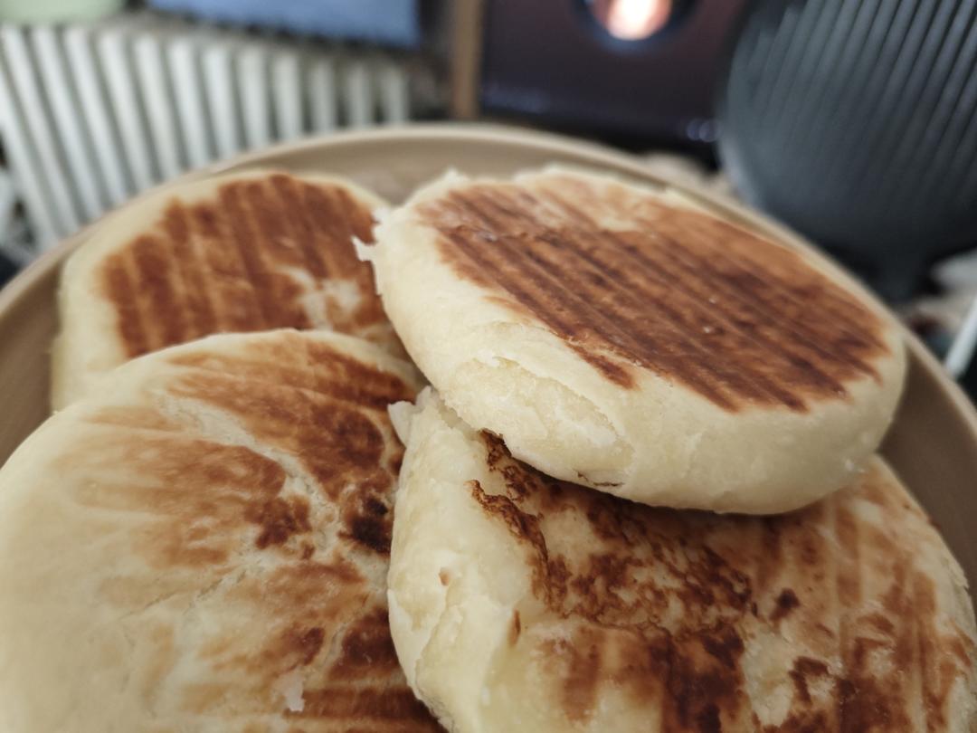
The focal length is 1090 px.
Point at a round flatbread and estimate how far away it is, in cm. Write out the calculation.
Position in the image: (639, 342)
Edge pixels: (362, 248), (886, 424)
Size in pixels = sqrt((886 - 362)**2 + (424 - 248)**2) = 553 px
True size ~ 10.0 cm
Distance = focal length * true size / size in pixels = 1090 * 10.0 / 553 = 19.7 cm
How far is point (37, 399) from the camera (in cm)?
20.8
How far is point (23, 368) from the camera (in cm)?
20.8
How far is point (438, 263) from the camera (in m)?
0.198
